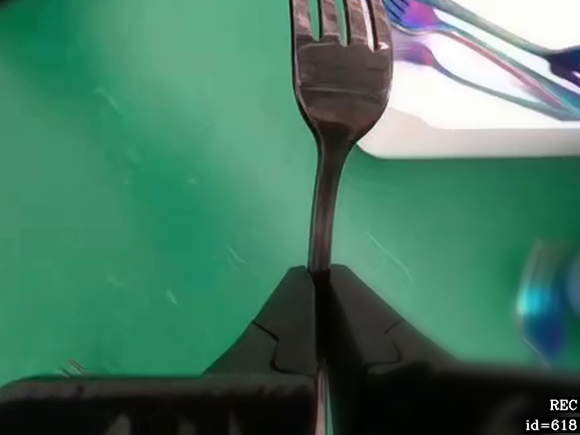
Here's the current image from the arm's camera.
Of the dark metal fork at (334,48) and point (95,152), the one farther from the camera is point (95,152).
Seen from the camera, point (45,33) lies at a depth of 32 cm.
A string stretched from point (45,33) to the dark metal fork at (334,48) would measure 31 cm.
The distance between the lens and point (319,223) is 10 cm.
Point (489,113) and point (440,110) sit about 3 cm from each other.
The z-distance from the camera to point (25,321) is 27 cm.
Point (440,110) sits 29 cm from the camera.
